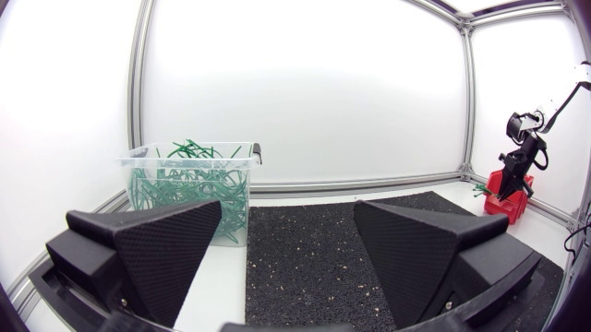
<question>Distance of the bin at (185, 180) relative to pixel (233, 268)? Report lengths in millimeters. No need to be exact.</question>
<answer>165</answer>
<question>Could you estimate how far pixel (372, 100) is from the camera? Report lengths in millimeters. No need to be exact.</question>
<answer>640</answer>
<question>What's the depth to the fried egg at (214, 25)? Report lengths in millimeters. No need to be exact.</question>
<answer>not in frame</answer>
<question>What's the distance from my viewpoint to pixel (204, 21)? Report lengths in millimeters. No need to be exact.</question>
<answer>519</answer>
